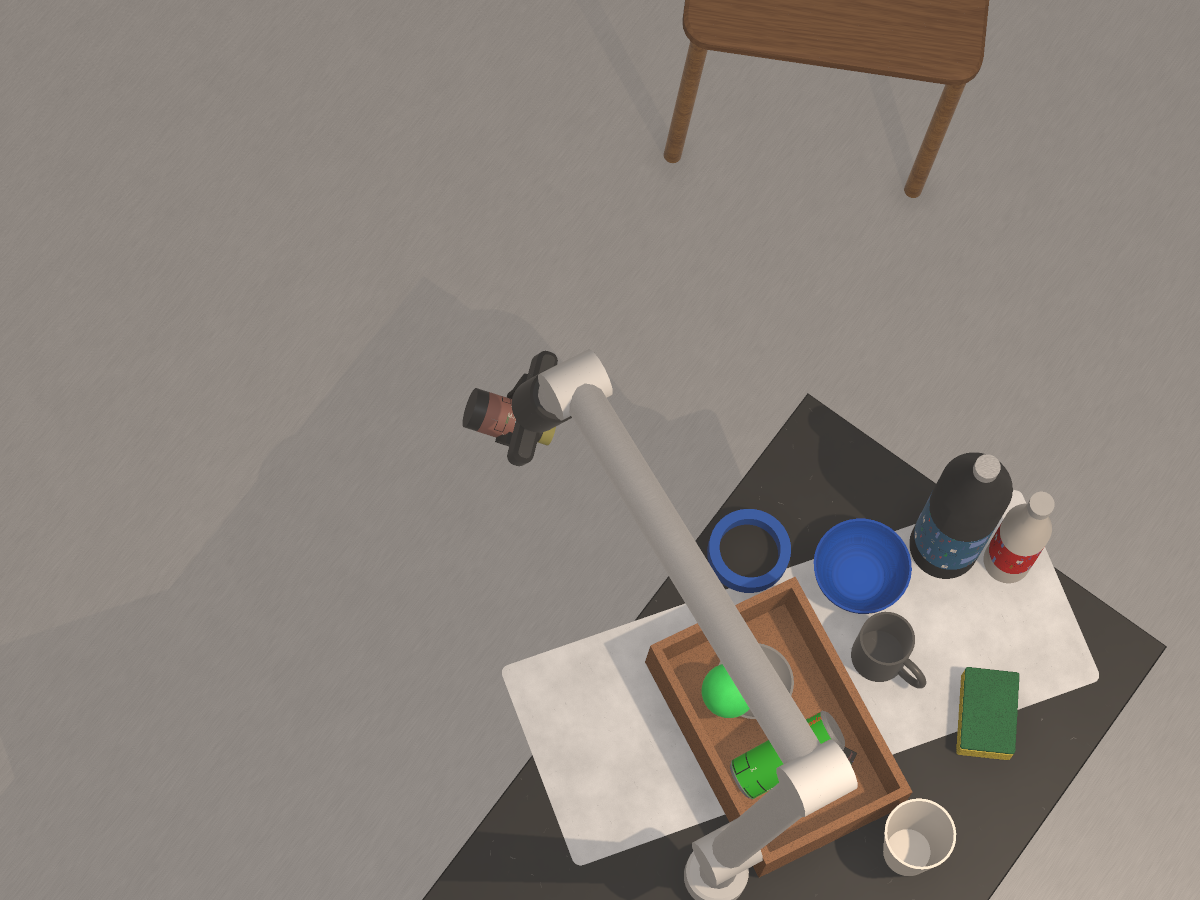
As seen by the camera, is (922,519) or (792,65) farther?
(792,65)

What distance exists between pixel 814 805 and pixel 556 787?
0.78m

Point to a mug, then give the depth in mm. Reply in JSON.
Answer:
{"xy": [886, 650], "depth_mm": 4622}

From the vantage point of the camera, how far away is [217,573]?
5.57 meters

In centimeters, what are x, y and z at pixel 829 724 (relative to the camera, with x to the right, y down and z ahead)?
(27.3, 32.6, 445.4)

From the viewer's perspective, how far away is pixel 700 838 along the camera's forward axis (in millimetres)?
4386

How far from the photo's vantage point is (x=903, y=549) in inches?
182.18

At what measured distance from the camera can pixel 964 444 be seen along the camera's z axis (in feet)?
18.79

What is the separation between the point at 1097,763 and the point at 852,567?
3.513ft

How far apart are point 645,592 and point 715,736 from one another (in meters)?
1.05

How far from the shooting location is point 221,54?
5839 millimetres

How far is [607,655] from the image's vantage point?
4596mm

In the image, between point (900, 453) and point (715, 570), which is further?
point (900, 453)

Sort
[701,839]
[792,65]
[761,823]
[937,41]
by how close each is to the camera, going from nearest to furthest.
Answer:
[761,823] → [701,839] → [937,41] → [792,65]

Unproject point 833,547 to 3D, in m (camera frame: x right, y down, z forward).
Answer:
(0.290, 0.121, 4.647)

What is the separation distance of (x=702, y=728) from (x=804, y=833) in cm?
18.5

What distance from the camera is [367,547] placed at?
5.60m

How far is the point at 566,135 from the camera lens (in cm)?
584.1
